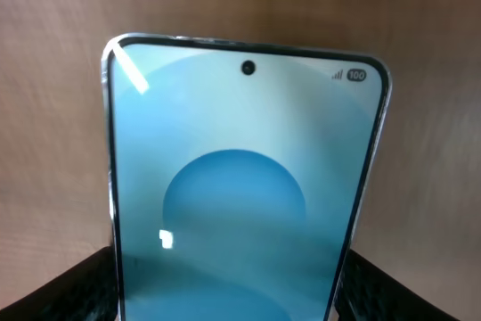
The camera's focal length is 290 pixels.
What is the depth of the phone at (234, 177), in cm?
7.8
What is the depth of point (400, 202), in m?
0.092
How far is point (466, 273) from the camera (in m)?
0.101
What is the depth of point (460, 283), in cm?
10.2
